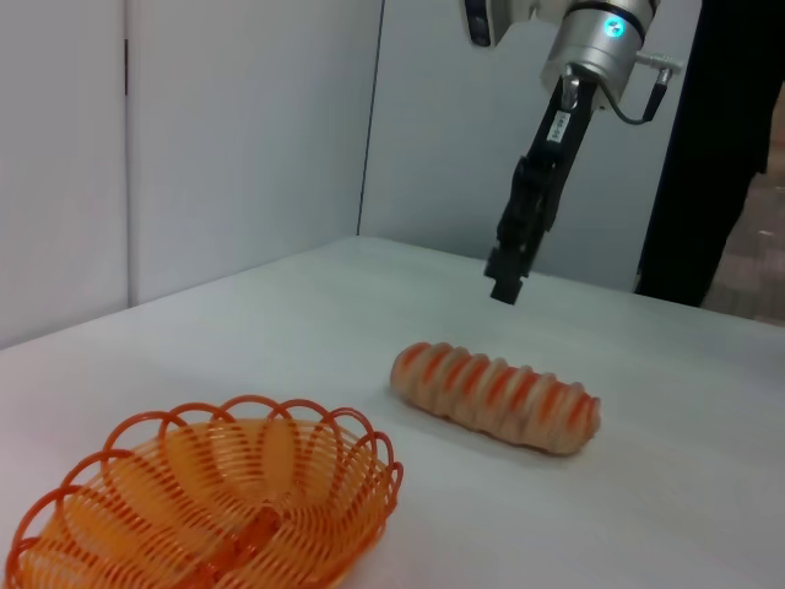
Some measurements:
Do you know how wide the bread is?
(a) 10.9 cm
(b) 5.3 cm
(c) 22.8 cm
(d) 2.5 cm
(b)
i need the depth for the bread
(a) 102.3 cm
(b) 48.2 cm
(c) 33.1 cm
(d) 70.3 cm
(b)
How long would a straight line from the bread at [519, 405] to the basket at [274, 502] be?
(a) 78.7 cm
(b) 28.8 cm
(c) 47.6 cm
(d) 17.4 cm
(d)
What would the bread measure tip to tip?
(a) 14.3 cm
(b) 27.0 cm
(a)
